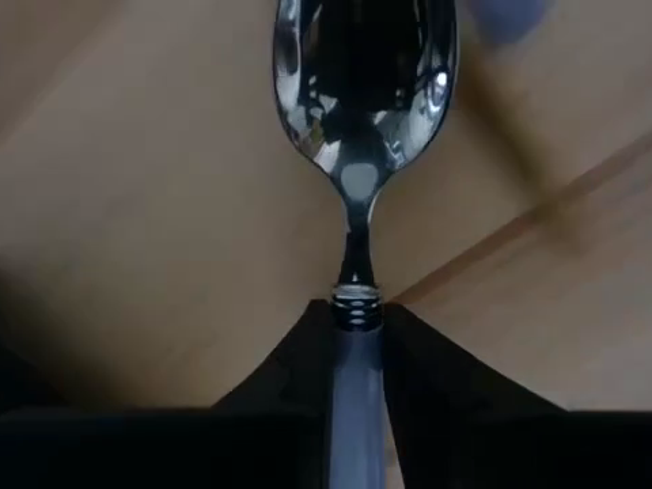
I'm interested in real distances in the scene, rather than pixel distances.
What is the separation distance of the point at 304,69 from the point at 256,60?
0.017 metres

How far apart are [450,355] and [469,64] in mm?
59

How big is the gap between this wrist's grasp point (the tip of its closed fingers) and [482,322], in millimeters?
30

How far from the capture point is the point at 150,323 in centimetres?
11.2

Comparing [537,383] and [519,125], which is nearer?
[519,125]

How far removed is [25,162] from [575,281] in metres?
0.132

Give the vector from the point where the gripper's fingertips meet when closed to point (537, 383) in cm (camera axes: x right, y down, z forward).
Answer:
(4.7, 1.7, 0.7)

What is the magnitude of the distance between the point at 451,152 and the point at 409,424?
0.057m

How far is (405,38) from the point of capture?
7.7 cm

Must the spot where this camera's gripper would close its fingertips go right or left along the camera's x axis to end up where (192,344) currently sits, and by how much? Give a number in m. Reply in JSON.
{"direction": "left", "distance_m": 0.044}

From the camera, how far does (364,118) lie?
8.1cm

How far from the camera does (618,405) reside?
0.118m

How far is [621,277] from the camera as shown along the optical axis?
0.348ft

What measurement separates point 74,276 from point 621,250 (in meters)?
0.133

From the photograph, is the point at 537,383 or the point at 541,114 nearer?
the point at 541,114

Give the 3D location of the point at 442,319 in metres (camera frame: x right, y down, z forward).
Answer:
(0.029, 0.019, 0.110)

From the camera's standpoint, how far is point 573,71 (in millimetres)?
91

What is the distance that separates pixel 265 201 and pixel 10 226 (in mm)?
62

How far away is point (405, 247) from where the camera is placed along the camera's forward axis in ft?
0.342

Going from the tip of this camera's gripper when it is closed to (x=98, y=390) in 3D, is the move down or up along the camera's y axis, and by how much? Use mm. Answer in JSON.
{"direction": "down", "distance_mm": 20}

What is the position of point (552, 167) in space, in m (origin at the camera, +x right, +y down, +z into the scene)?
(0.050, -0.017, 0.098)

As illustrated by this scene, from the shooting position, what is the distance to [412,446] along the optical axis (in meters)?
0.077

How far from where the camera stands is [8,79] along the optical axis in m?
0.093

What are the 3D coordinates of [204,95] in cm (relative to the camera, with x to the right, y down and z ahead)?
(-2.6, -3.2, 9.4)
